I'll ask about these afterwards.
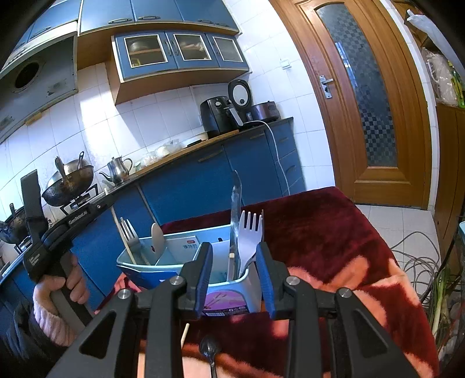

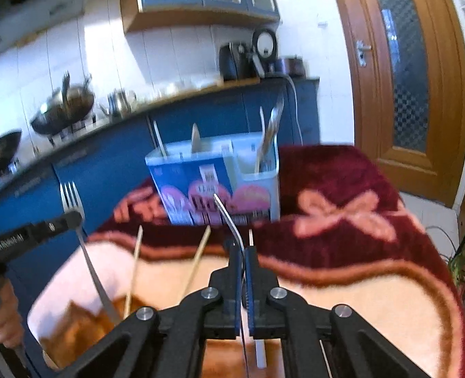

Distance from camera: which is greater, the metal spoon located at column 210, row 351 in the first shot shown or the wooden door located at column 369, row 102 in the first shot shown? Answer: the wooden door
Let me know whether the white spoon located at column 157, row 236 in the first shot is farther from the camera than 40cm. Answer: nope
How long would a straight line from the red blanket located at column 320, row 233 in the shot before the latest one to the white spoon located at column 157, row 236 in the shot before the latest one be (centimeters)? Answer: approx. 27.1cm
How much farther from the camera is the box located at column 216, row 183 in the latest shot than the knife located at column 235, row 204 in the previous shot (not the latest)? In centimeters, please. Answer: 7.9cm
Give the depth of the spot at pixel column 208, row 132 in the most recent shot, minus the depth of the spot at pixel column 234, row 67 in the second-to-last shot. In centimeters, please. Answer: -27.6cm
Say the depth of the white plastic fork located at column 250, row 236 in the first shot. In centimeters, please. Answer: approx. 18.3cm
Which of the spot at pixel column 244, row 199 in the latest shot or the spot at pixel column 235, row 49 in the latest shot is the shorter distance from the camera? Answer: the spot at pixel column 244, row 199 in the latest shot
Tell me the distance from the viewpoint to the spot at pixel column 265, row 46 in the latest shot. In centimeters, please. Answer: approx. 131.6cm
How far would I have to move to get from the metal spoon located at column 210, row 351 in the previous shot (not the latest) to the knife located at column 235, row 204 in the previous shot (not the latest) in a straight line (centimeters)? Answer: approx. 18.1cm
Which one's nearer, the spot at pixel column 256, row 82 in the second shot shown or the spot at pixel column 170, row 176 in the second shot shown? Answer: the spot at pixel column 170, row 176 in the second shot shown
